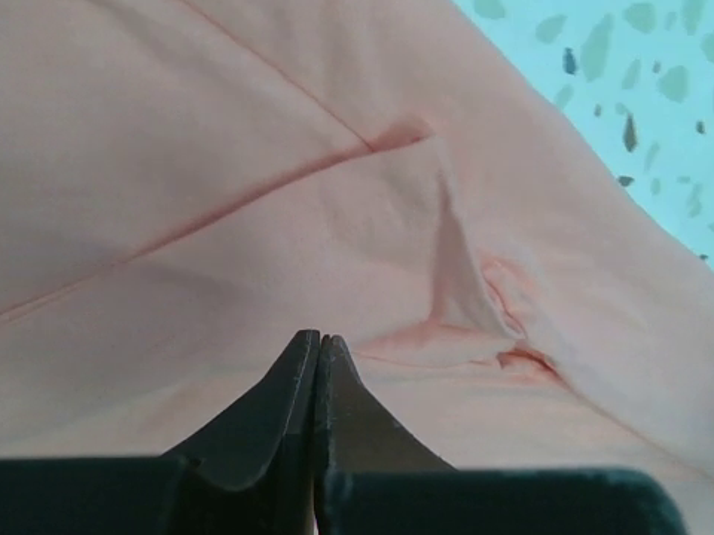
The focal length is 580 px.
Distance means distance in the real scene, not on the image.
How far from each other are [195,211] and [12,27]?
68 millimetres

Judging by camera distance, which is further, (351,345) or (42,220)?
(351,345)

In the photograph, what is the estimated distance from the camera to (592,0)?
0.743 feet

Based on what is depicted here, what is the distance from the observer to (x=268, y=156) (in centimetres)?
18.5

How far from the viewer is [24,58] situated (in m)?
0.15

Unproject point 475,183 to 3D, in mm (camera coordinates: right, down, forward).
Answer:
(43, -31, 213)

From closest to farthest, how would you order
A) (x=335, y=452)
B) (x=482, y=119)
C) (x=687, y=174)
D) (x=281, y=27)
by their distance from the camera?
(x=335, y=452)
(x=281, y=27)
(x=482, y=119)
(x=687, y=174)

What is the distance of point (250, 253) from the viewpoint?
184mm

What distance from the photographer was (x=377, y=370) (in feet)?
0.77

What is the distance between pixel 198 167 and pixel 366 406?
110 millimetres

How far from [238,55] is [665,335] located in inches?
11.05

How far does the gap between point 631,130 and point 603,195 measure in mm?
43

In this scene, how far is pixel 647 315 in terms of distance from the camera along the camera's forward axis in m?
0.31

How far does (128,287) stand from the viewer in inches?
6.85

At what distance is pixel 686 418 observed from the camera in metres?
0.37

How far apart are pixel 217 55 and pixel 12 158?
63mm

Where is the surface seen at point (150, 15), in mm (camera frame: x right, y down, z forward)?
(-57, -70, 157)

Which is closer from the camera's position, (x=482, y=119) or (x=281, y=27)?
(x=281, y=27)

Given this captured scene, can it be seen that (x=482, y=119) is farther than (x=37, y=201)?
Yes

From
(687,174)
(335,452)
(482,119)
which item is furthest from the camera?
(687,174)

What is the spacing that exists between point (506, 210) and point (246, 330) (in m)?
0.11

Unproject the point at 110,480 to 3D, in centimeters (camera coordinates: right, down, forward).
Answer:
(-1.4, 1.2, 3.3)

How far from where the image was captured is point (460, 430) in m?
0.27
